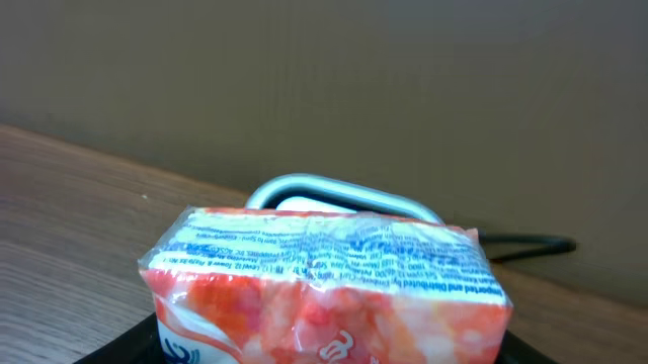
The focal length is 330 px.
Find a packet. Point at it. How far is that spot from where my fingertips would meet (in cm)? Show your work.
Where the fingertips would meet: pixel (320, 301), depth: about 9.5 cm
Packet: pixel (287, 287), depth: about 6.1 cm
Ahead = object depth - fingertip depth = 6.1 - 9.5 = -3.4 cm
Right of the fingertips: about -0.6 cm
Down from the fingertips: about -1.5 cm
Total distance = sqrt(ahead^2 + right^2 + down^2) = sqrt((-3.4)^2 + (-0.6)^2 + (-1.5)^2) = 3.8 cm
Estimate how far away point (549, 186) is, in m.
0.201
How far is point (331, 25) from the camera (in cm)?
18.4
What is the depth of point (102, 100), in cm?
27.5
